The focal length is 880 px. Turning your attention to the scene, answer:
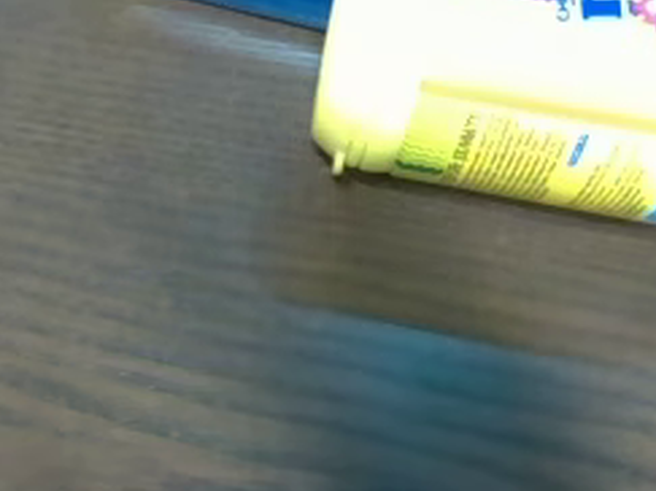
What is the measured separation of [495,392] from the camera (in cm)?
19.9

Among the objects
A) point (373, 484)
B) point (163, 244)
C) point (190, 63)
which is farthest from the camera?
point (190, 63)

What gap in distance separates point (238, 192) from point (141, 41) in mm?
56

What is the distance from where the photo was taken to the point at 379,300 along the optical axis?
8.18 inches

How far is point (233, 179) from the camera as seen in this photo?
22.1 cm

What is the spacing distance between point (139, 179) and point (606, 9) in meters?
0.11

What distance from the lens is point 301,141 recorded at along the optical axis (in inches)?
9.05

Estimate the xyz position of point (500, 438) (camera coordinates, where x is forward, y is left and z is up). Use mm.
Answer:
(194, -36, -42)

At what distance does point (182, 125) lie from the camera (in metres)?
0.23

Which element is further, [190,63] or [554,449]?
[190,63]

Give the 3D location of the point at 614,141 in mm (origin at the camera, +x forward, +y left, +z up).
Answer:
(196, -58, 21)

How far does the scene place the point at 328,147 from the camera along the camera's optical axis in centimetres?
20.9

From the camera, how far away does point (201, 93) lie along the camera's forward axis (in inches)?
9.24

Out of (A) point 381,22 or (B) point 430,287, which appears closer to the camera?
(A) point 381,22

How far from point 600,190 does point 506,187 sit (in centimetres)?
2.0

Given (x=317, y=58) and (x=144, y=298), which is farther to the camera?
(x=317, y=58)

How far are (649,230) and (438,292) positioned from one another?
0.188ft

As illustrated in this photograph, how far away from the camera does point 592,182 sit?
0.20 meters

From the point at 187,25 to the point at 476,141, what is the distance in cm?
9.4

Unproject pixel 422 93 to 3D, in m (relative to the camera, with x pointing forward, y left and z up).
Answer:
(0.190, -0.019, 0.031)

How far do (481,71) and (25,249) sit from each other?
0.11 metres

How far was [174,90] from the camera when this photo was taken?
0.766ft

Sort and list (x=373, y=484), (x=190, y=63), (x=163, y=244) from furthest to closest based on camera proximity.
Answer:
(x=190, y=63)
(x=163, y=244)
(x=373, y=484)
